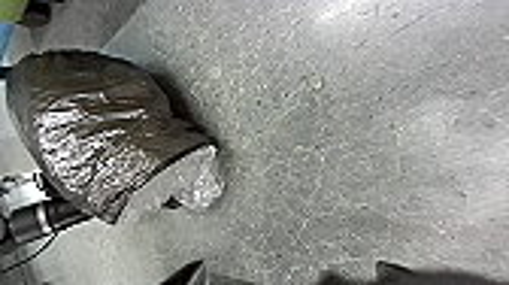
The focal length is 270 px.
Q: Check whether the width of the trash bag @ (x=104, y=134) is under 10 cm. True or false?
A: false
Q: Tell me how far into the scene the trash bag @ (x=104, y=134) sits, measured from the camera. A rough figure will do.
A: 36 cm
